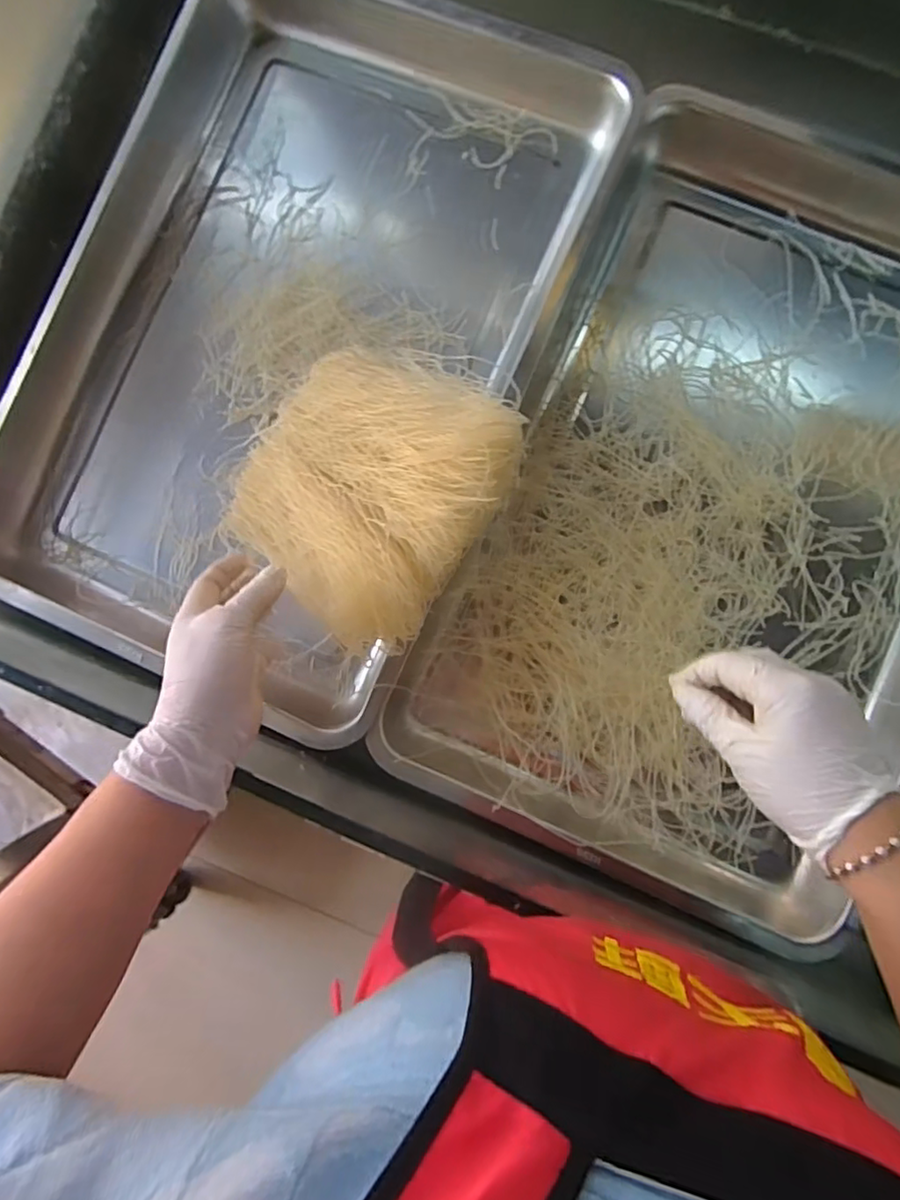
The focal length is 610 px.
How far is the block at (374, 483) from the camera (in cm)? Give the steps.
Endpoints: (479, 385), (322, 627)
Real size ≈ 21.6 cm
Size in the image = √((479 - 322)² + (627 - 385)²) = 288 px
Distance from the camera = focal length × real size / size in the image = 610 × 21.6 / 288 = 45.8 cm
